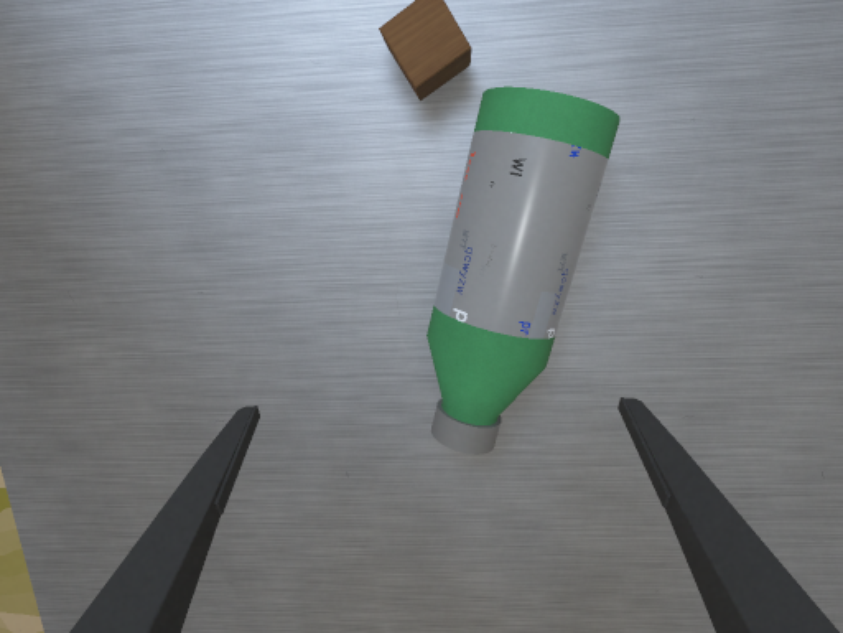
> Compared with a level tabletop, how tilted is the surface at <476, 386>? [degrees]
27
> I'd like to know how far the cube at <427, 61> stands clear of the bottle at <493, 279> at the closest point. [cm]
1.6
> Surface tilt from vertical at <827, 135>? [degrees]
90
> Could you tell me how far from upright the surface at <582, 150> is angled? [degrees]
64
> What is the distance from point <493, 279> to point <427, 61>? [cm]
8.9
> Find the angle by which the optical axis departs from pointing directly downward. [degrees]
14
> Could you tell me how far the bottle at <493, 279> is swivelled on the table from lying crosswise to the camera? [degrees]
78
